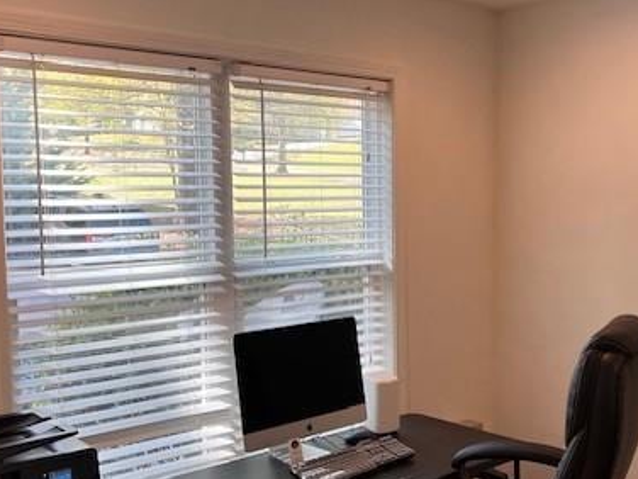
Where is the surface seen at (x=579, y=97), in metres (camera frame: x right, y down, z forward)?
(1.09, -0.59, 3.43)

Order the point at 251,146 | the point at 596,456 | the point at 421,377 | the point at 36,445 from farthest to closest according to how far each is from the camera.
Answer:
the point at 421,377, the point at 251,146, the point at 36,445, the point at 596,456

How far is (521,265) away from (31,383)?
217 cm

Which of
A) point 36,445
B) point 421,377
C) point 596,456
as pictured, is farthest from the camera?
point 421,377

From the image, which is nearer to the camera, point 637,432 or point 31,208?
point 637,432

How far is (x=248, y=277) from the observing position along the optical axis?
2.91 meters

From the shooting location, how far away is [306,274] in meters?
3.11

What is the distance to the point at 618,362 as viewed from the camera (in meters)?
1.74

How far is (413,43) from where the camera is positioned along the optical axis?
3397 mm

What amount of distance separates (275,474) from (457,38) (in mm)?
2042

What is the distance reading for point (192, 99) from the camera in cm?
279

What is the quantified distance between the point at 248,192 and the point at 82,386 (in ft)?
2.82

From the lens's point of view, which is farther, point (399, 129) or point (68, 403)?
point (399, 129)

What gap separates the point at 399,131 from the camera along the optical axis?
11.0 ft

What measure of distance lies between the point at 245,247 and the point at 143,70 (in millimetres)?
683

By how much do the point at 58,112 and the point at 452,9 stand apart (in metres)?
1.81

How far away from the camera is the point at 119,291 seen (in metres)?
2.62

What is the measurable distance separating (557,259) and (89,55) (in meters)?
2.10

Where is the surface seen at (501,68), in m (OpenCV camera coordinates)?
(0.83, -0.77, 3.74)

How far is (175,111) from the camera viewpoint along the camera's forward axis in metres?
2.75

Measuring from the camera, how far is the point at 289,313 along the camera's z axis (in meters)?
3.06

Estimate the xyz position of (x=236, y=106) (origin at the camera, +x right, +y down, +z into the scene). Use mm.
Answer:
(-282, -458, 2873)

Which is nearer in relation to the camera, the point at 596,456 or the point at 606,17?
the point at 596,456
